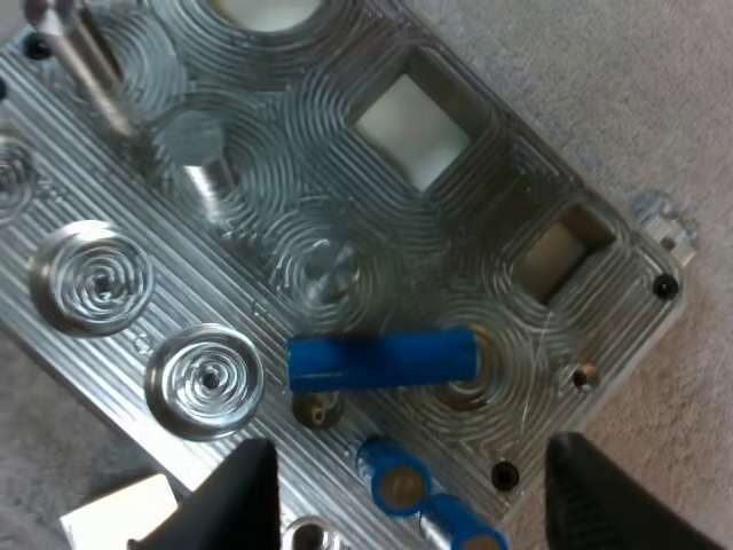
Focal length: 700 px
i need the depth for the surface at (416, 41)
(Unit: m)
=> Approximately 0.262 m.
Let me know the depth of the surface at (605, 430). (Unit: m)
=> Approximately 0.318 m.
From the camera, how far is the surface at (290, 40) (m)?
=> Approximately 0.256 m.
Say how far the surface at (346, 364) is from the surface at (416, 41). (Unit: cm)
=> Approximately 12.4 cm.
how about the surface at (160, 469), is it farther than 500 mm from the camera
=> No.
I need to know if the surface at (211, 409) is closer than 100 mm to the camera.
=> No.
